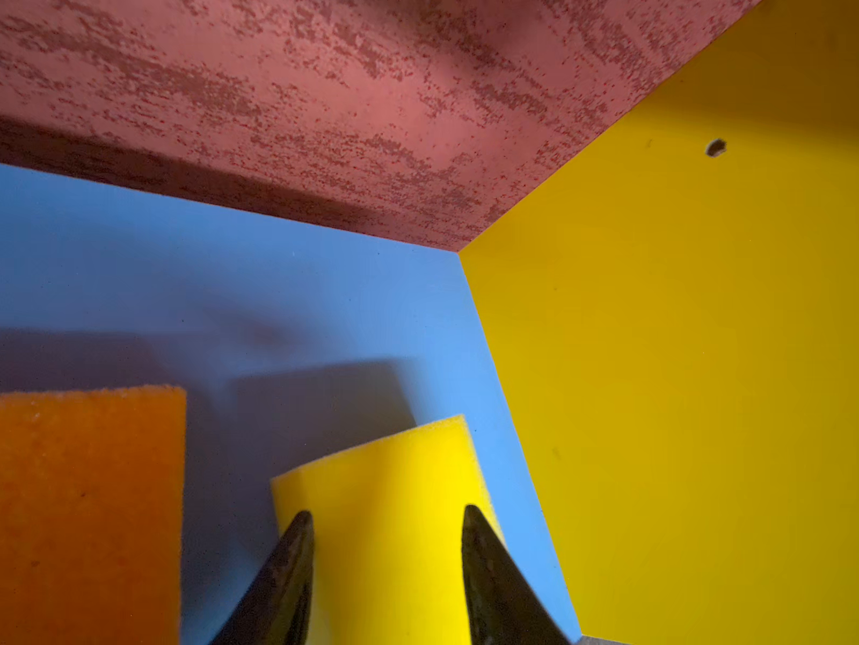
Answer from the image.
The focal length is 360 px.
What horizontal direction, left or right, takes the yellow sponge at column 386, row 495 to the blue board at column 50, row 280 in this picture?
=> left
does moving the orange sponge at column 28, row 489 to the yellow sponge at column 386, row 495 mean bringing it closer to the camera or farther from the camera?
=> farther
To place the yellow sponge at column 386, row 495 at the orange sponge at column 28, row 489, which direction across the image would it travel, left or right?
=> left
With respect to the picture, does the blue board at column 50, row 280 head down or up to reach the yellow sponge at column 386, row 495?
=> down
